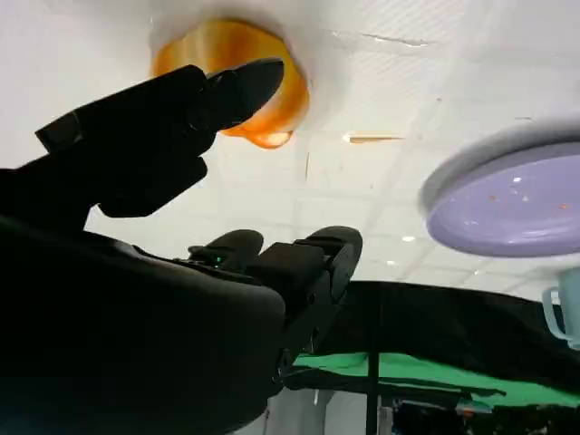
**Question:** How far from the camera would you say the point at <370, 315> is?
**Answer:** 86.7 centimetres

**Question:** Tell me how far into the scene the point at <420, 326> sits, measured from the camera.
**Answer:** 85.5 centimetres

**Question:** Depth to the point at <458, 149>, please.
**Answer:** 29.0 centimetres

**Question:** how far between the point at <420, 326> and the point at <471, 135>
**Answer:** 68.8 centimetres

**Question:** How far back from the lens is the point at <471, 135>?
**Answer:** 27.3 centimetres

